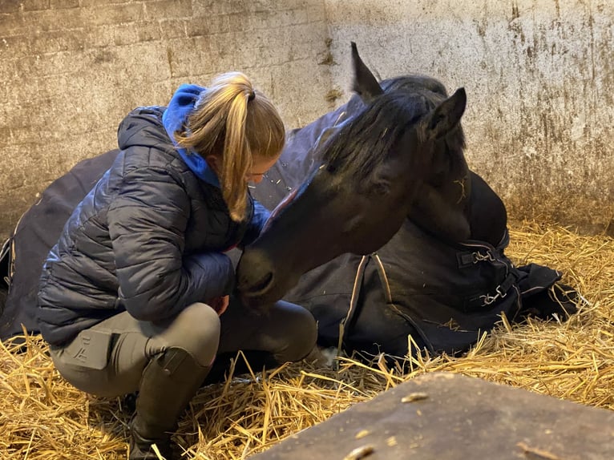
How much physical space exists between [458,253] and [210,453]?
4.32 feet

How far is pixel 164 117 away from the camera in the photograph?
212cm

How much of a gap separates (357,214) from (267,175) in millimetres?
964

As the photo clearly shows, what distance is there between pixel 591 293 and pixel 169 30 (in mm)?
2707

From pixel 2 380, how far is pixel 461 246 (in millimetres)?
1829

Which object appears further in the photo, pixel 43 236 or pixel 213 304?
pixel 43 236

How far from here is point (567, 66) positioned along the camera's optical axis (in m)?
3.92

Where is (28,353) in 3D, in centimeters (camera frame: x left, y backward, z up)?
(112, -295, -49)

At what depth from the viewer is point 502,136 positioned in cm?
428

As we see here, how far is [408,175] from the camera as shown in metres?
2.41

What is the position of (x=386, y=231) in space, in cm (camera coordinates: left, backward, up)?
(-27, -246, 0)

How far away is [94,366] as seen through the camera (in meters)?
2.15

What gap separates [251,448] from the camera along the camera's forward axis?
84.9 inches

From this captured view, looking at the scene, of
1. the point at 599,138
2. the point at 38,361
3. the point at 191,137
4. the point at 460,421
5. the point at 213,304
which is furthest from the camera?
the point at 599,138

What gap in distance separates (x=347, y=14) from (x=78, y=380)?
3.28 metres

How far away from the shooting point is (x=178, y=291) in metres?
2.04

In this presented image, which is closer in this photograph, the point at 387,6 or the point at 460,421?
the point at 460,421

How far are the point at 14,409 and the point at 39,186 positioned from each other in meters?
1.80

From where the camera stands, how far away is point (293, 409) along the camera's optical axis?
2273mm

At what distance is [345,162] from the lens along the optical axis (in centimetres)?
235

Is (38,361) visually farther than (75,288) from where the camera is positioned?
Yes

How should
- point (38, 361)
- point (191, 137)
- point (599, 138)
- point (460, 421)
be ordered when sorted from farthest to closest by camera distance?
point (599, 138)
point (38, 361)
point (191, 137)
point (460, 421)

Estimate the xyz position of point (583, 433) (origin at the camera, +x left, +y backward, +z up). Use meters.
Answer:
(-0.45, -1.19, -0.33)
